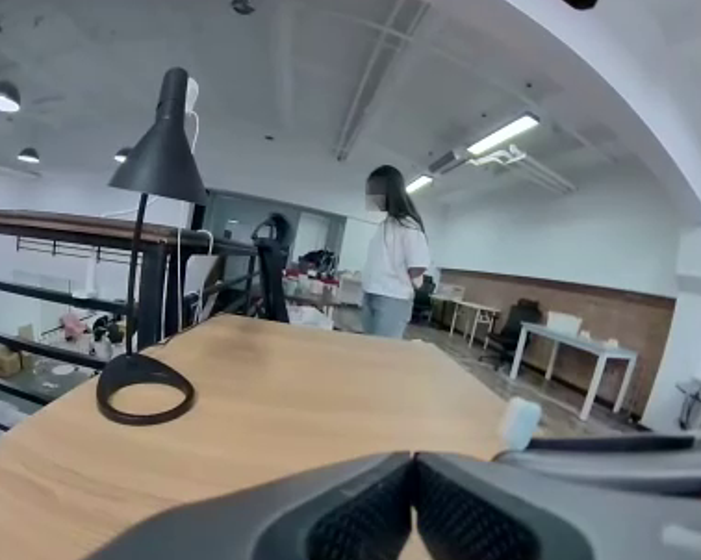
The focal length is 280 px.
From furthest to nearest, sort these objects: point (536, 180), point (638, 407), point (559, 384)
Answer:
point (536, 180)
point (559, 384)
point (638, 407)

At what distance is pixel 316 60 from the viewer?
3119mm

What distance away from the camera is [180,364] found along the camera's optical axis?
1.638 feet

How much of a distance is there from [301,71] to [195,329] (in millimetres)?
3966

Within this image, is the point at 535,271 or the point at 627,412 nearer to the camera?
the point at 627,412

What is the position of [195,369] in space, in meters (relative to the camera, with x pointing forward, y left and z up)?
(0.492, 0.296, -0.161)

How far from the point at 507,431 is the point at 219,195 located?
20.156 feet

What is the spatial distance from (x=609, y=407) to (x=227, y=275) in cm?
657.0

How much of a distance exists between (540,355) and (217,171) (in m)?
6.340

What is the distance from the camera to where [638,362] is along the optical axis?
1.897 m

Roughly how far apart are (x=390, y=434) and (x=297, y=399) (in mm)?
170

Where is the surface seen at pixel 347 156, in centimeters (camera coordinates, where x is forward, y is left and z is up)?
(535.9, 10.1, 241.8)

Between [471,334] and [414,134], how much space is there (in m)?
3.513

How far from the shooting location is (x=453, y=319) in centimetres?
504.3

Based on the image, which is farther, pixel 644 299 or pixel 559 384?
pixel 559 384

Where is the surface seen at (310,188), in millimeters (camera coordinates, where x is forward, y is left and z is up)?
(5459, 798, 1792)

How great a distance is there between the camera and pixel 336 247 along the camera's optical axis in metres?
5.522

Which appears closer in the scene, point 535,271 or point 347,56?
point 347,56

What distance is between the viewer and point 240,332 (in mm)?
775

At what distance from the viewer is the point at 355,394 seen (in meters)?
0.508

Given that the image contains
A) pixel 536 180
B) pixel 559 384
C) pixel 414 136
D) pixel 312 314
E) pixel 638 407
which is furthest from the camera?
pixel 414 136

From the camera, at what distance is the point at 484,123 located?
3.333 m

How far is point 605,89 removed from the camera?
895mm
